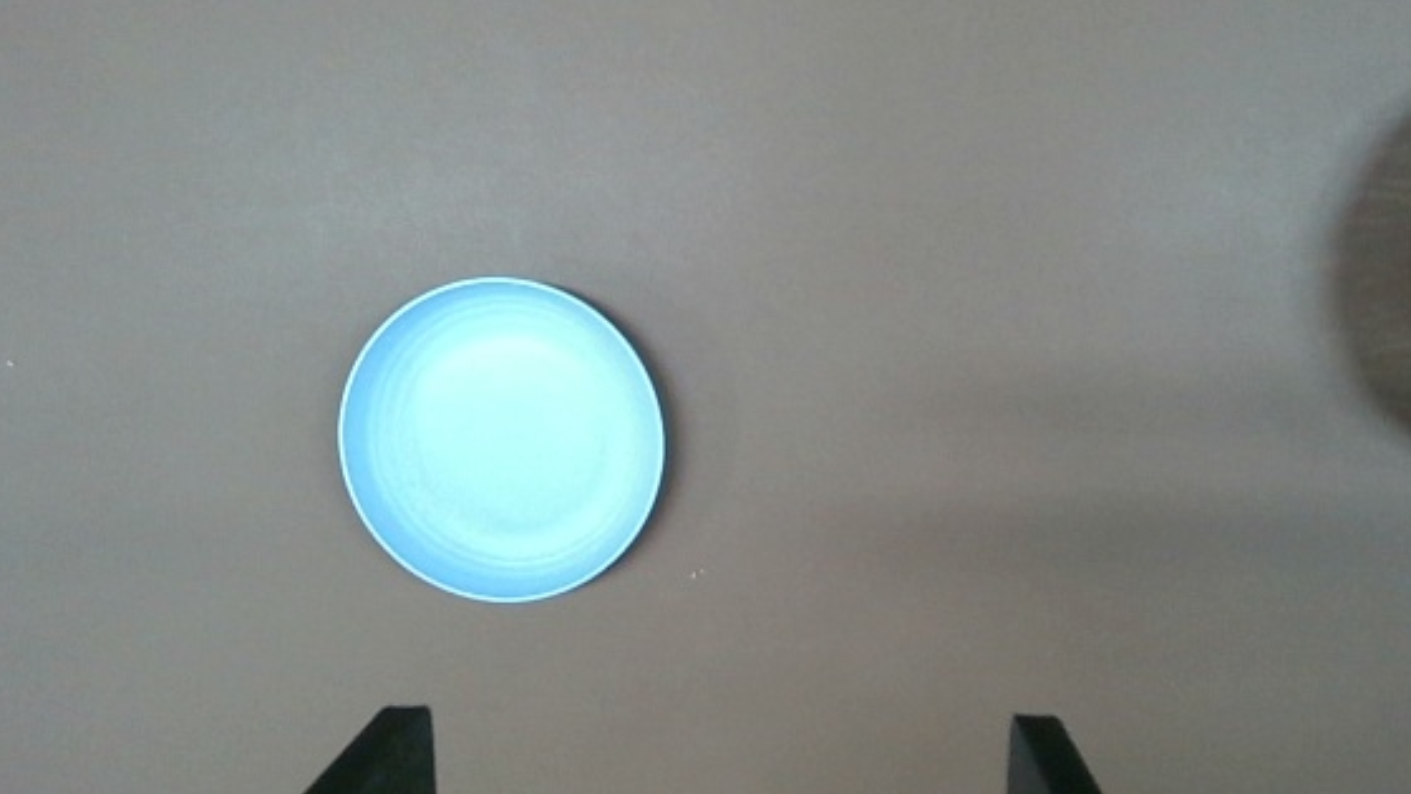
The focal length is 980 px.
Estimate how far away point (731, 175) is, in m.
0.590
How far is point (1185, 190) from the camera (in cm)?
58.7
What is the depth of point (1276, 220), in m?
0.589
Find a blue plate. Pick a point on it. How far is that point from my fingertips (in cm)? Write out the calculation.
Where the fingertips would meet: at (722, 771), depth ≈ 16.4 cm
Blue plate: at (500, 414), depth ≈ 60.3 cm
Forward = object depth - fingertip depth = 60.3 - 16.4 = 43.9 cm
Right of the fingertips ≈ -16.5 cm
Down from the fingertips ≈ -5.4 cm
Distance = √(forward² + right² + down²) = √(43.9² + (-16.5)² + (-5.4)²) = 47.2 cm
